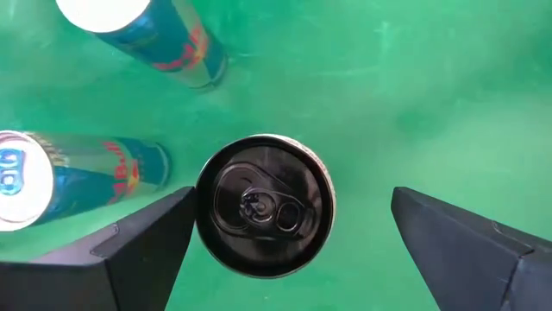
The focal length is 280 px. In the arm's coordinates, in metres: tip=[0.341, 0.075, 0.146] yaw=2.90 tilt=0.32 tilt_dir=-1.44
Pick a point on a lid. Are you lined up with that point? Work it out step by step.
Lid: pixel (26, 167)
Going straight down, the gripper lands at: (302, 203)
Offset right in the picture: about -0.140 m
Offset up in the picture: about 0.011 m
Picture right, in the arm's axes = (cos(yaw), sin(yaw)) = (cos(2.90), sin(2.90)) = (-0.971, 0.239)
Picture up, in the arm's axes = (-sin(yaw), cos(yaw)) = (-0.239, -0.971)
Move = offset right * picture right + offset up * picture up = -0.140 * (-0.971, 0.239) + 0.011 * (-0.239, -0.971) = (0.133, -0.044) m
Target = tip + move = (0.341, 0.075) + (0.133, -0.044) = (0.474, 0.031) m
Length of the move = sqrt(0.133^2 + (-0.044)^2) = 0.140 m
Lined up (within 0.02 m)? 0.140 >= 0.02, so no
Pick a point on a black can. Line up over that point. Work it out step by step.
Black can: pixel (265, 187)
Going straight down, the gripper lands at: (302, 203)
Offset right in the picture: about -0.014 m
Offset up in the picture: about 0.008 m
Picture right, in the arm's axes = (cos(yaw), sin(yaw)) = (cos(2.90), sin(2.90)) = (-0.971, 0.239)
Picture up, in the arm's axes = (-sin(yaw), cos(yaw)) = (-0.239, -0.971)
Move = offset right * picture right + offset up * picture up = -0.014 * (-0.971, 0.239) + 0.008 * (-0.239, -0.971) = (0.012, -0.011) m
Target = tip + move = (0.341, 0.075) + (0.012, -0.011) = (0.353, 0.064) m
Length of the move = sqrt(0.012^2 + (-0.011)^2) = 0.016 m
Lined up before moving (within 0.02 m)? 0.016 < 0.02, so yes
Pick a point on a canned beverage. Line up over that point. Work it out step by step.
Canned beverage: pixel (70, 174)
Going straight down, the gripper lands at: (302, 203)
Offset right in the picture: about -0.128 m
Offset up in the picture: about 0.006 m
Picture right, in the arm's axes = (cos(yaw), sin(yaw)) = (cos(2.90), sin(2.90)) = (-0.971, 0.239)
Picture up, in the arm's axes = (-sin(yaw), cos(yaw)) = (-0.239, -0.971)
Move = offset right * picture right + offset up * picture up = -0.128 * (-0.971, 0.239) + 0.006 * (-0.239, -0.971) = (0.123, -0.036) m
Target = tip + move = (0.341, 0.075) + (0.123, -0.036) = (0.464, 0.039) m
Length of the move = sqrt(0.123^2 + (-0.036)^2) = 0.128 m
Lined up before moving (within 0.02 m)? 0.128 >= 0.02, so no
